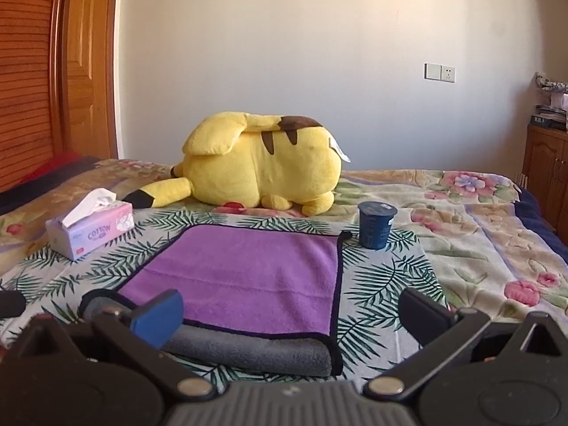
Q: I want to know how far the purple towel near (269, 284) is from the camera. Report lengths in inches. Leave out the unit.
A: 16.6
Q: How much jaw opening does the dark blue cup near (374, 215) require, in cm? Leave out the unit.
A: 5.2
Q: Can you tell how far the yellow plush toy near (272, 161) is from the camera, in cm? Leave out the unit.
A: 73.3
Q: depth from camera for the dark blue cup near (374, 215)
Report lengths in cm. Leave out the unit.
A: 51.5
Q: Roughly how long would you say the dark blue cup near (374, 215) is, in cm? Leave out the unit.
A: 8.1
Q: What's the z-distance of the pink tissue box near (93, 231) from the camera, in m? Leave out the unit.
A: 0.479
